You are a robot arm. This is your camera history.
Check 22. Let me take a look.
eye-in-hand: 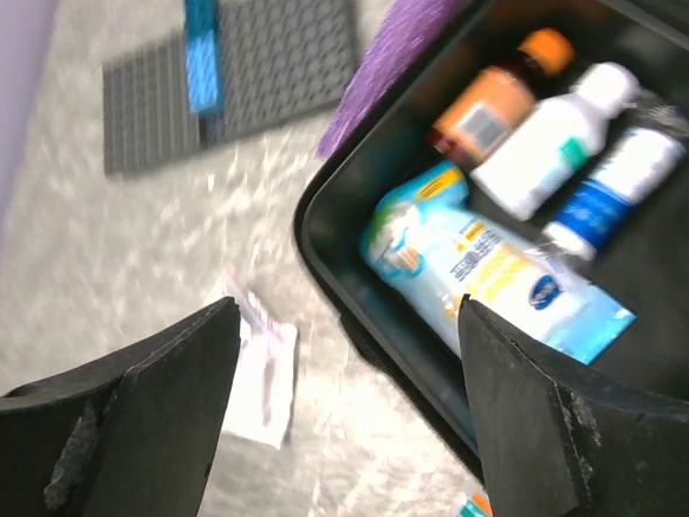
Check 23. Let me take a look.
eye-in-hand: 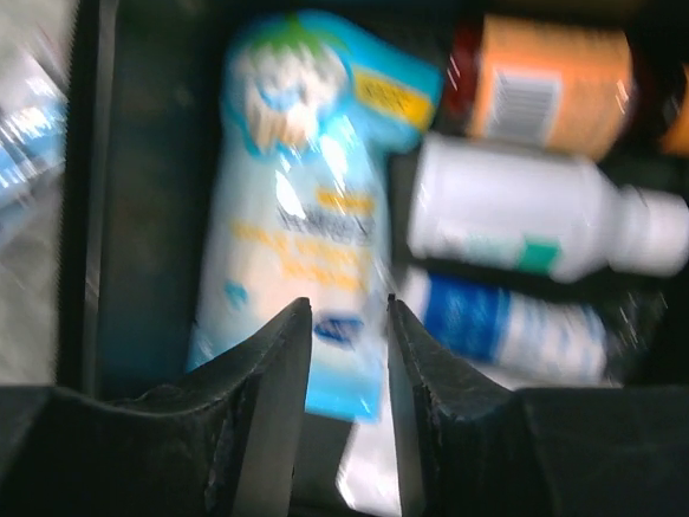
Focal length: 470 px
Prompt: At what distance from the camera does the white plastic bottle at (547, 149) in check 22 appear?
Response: 0.267 metres.

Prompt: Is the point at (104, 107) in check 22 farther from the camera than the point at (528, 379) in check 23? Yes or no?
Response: Yes.

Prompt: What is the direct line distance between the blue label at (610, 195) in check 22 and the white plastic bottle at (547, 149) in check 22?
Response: 0.044 metres.

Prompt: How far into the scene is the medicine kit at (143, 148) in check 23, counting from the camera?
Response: 0.162 metres.

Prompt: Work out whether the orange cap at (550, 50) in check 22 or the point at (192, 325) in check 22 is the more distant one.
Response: The orange cap at (550, 50) in check 22.

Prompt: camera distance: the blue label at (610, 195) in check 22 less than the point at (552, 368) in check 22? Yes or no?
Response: No.

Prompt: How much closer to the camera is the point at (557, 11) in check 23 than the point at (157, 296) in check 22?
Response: 0.317 metres.

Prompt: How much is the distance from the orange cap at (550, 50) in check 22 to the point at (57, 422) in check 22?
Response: 0.314 metres.

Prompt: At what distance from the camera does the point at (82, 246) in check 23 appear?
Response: 0.149 metres.

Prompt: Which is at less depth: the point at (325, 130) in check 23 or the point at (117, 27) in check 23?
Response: The point at (117, 27) in check 23.

